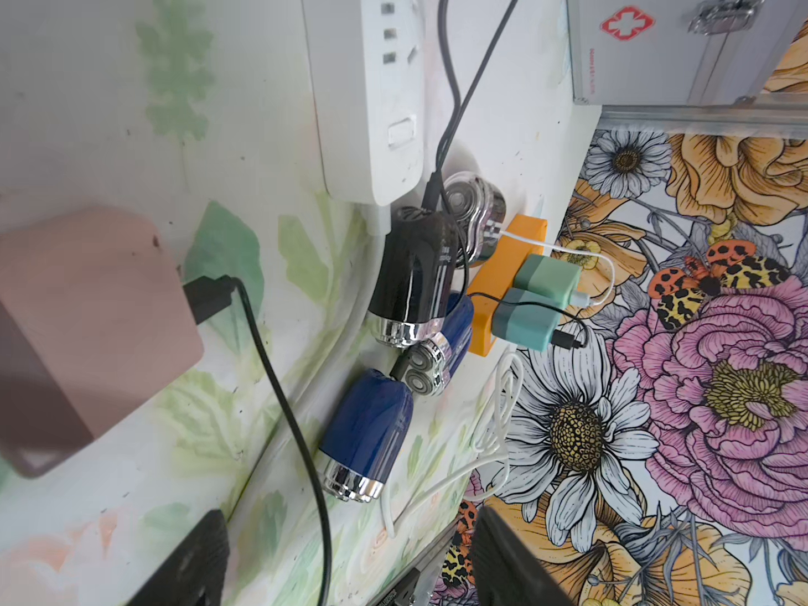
- the pink adapter at pixel (52,338) L/R: left
- measured fingertip distance to the white power strip at pixel (368,98): 12.6 cm
- fingertips → the orange strip at pixel (506,275): 29.9 cm
